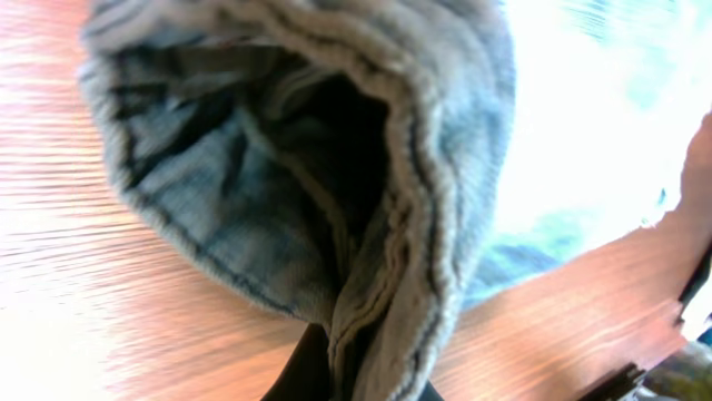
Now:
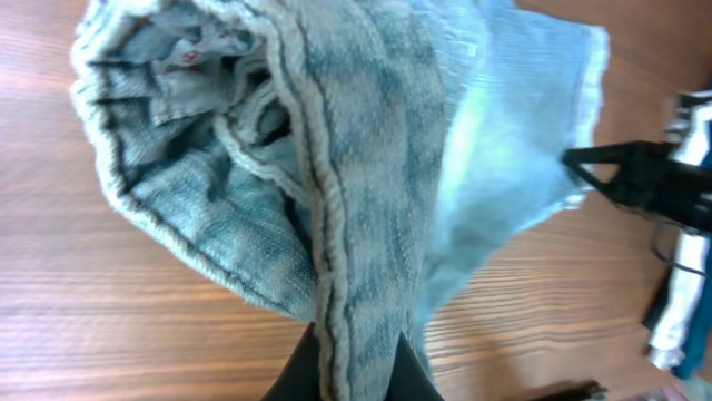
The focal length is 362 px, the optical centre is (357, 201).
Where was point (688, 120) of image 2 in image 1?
out of view
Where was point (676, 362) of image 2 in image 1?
[703, 331]
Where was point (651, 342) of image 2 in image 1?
[682, 315]
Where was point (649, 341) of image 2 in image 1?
[681, 314]
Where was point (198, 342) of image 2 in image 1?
out of view
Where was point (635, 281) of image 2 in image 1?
[682, 264]
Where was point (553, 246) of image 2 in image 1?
[621, 254]
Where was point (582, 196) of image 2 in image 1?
[657, 196]
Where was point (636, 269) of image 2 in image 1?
[685, 253]
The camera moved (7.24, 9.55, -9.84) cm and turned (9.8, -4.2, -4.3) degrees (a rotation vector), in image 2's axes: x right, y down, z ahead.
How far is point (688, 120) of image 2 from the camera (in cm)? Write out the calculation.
Same point in image 1: out of view, so can't triangulate
Depth by eye: about 35.2 cm
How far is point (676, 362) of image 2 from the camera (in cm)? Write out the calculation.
Same point in image 1: (703, 331)
Lens distortion: small
With the camera's turn undone = (703, 331) rotated by (-9.8, 4.2, 4.3) degrees = (779, 453)
Disparity in x = 779 - 676 = 103 px
Pixels from centre = 779 - 357 = 422 px
Depth = (focal length * move right - pixels from centre * move ahead) / disparity = (362 * 7.24 - 422 * (-9.84)) / 103 = (2620.88 - (-4152.48)) / 103 = 6773.36 / 103 = 65.8 cm
